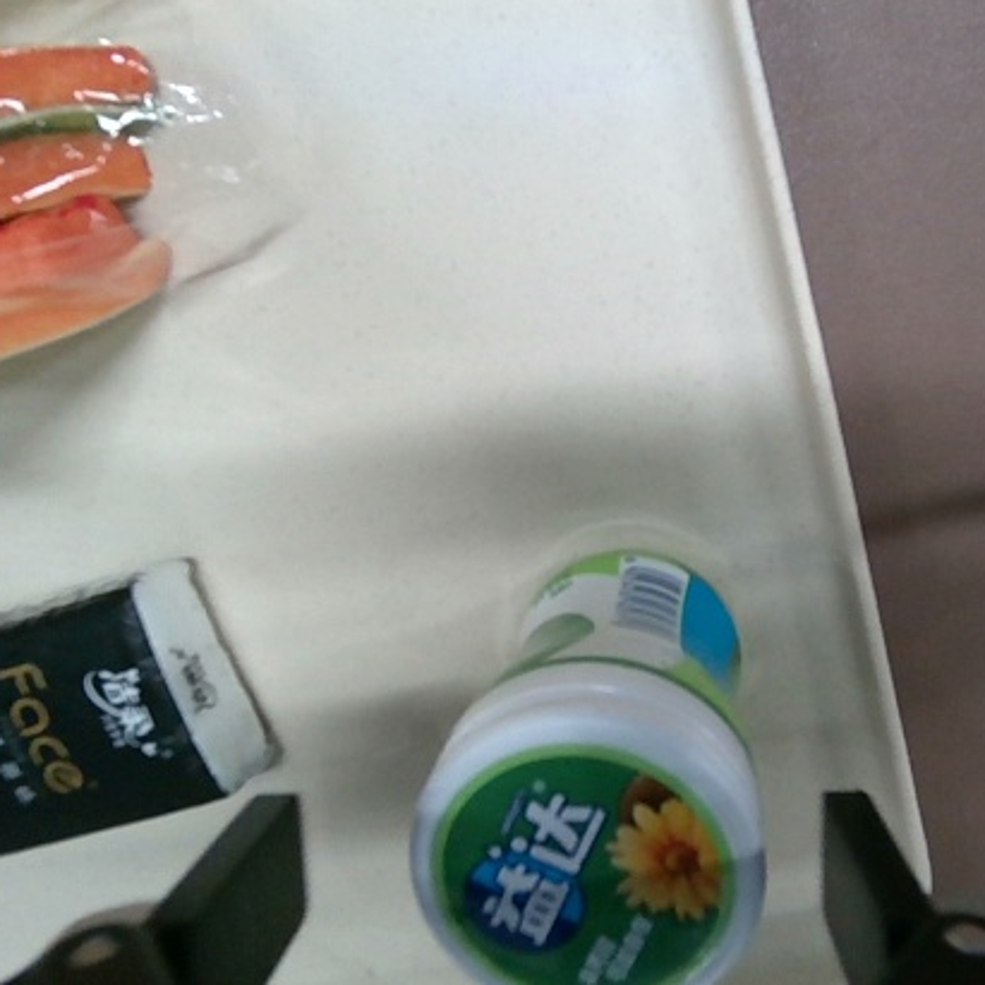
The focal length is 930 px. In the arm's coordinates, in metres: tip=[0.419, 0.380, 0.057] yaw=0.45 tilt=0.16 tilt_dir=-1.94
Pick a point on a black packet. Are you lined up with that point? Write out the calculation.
Black packet: pixel (68, 741)
Where the gripper would land: (570, 805)
Error right in the image ≈ -0.121 m
Error up in the image ≈ -0.013 m (as if seen from straight overhead; perspective puts the point's pixel above the landing spot)
Image right, in the arm's axes = (cos(yaw), sin(yaw)) = (cos(0.45), sin(0.45)) = (0.900, 0.435)
Image up, in the arm's axes = (-sin(yaw), cos(yaw)) = (-0.435, 0.900)
Move = error right × image right + error up × image up = -0.121 × (0.900, 0.435) + (-0.013) × (-0.435, 0.900) = (-0.103, -0.064) m
Goal = tip + move = (0.419, 0.380) + (-0.103, -0.064) = (0.316, 0.316) m
Length of the move = √((-0.103)² + (-0.064)²) = 0.121 m
Lined up (within 0.02 m)? 0.121 ≥ 0.02, so no
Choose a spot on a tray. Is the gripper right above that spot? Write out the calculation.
Tray: pixel (526, 394)
Where the gripper would land: (570, 805)
Error right in the image ≈ -0.020 m
Error up in the image ≈ 0.061 m
Image right, in the arm's axes = (cos(yaw), sin(yaw)) = (cos(0.45), sin(0.45)) = (0.900, 0.435)
Image up, in the arm's axes = (-sin(yaw), cos(yaw)) = (-0.435, 0.900)
Move = error right × image right + error up × image up = -0.020 × (0.900, 0.435) + 0.061 × (-0.435, 0.900) = (-0.045, 0.046) m
Goal = tip + move = (0.419, 0.380) + (-0.045, 0.046) = (0.374, 0.426) m
Length of the move = √((-0.045)² + 0.046²) = 0.064 m
Lined up (within 0.02 m)? 0.064 ≥ 0.02, so no
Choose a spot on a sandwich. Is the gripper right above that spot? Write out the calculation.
Sandwich: pixel (1, 212)
Where the gripper would land: (570, 805)
Error right in the image ≈ -0.104 m
Error up in the image ≈ 0.100 m
Image right, in the arm's axes = (cos(yaw), sin(yaw)) = (cos(0.45), sin(0.45)) = (0.900, 0.435)
Image up, in the arm's axes = (-sin(yaw), cos(yaw)) = (-0.435, 0.900)
Move = error right × image right + error up × image up = -0.104 × (0.900, 0.435) + 0.100 × (-0.435, 0.900) = (-0.137, 0.045) m
Goal = tip + move = (0.419, 0.380) + (-0.137, 0.045) = (0.282, 0.425) m
Length of the move = √((-0.137)² + 0.045²) = 0.144 m
Lined up (within 0.02 m)? 0.144 ≥ 0.02, so no
